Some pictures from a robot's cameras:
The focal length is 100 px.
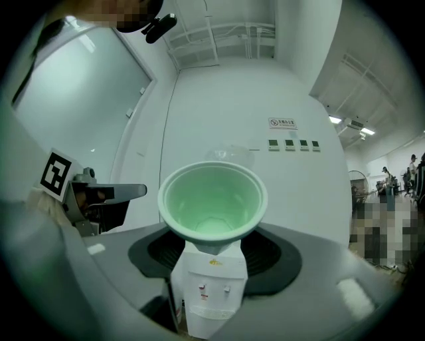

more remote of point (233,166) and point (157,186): Point (157,186)
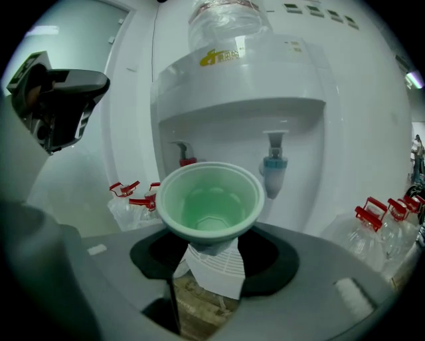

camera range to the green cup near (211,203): 9.7 centimeters
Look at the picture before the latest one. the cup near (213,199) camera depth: 10.8 centimeters
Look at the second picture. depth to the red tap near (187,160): 12.7 centimeters
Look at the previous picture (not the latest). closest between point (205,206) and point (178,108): Point (205,206)
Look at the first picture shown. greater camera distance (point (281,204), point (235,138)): Point (235,138)
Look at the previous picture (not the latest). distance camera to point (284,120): 73.9 centimeters
